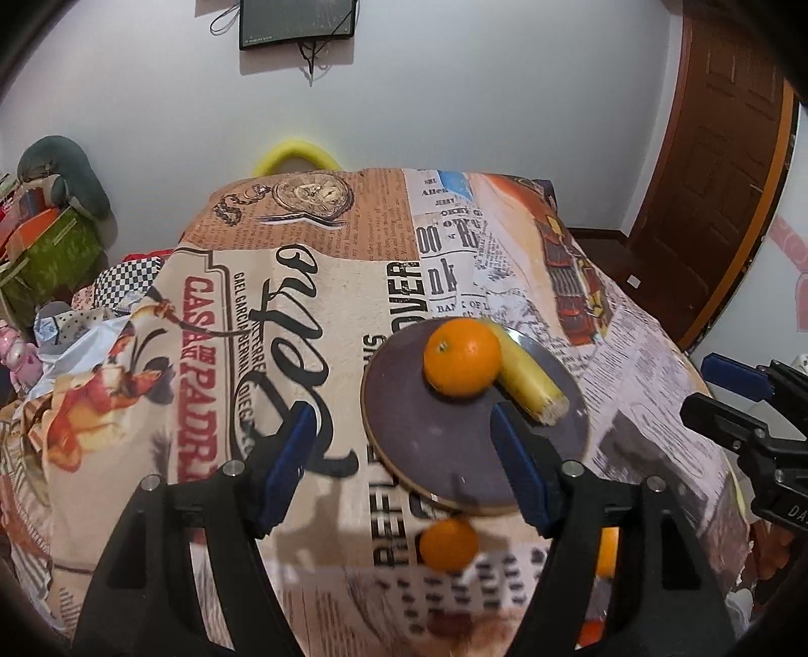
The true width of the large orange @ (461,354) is 61 mm.
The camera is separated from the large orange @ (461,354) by 228 mm.
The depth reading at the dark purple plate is 220 mm.
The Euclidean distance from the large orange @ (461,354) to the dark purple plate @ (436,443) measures 69 mm.
